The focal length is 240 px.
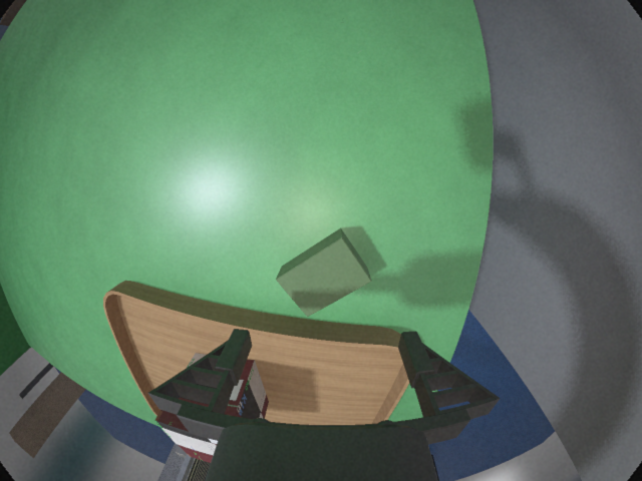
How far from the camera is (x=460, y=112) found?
0.12 m

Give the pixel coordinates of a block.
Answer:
(323, 274)

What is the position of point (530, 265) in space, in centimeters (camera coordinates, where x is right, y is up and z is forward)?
(44.0, -5.2, 37.4)

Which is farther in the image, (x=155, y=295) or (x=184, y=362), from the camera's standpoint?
(x=184, y=362)

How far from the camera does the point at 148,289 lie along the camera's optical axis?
0.544 feet

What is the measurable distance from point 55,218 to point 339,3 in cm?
34.4

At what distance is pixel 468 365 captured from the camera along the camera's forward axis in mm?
1169

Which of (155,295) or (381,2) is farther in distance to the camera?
(155,295)

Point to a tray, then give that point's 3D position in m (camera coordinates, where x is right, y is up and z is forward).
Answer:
(280, 363), at (-0.034, -0.103, 0.183)

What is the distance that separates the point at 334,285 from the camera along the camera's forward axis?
5.42 inches

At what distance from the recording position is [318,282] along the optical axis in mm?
138

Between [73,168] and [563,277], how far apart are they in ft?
2.30

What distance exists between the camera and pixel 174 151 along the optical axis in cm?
13.6

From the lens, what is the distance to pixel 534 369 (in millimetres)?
310

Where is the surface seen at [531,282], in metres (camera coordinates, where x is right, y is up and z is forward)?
(0.440, -0.087, 0.368)

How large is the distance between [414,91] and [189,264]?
0.19 meters

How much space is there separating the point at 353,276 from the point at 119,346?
24.9 cm

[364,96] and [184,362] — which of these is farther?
[184,362]

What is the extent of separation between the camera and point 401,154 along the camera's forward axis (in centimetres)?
13.2
